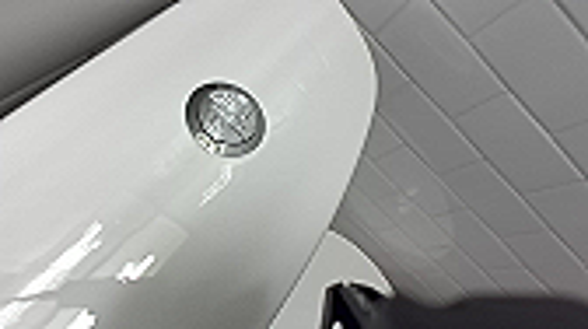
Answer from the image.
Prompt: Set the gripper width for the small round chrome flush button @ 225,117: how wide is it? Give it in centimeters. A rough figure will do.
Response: Approximately 5 centimeters.

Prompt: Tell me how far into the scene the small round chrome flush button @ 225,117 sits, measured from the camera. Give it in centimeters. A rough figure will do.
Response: Approximately 22 centimeters.

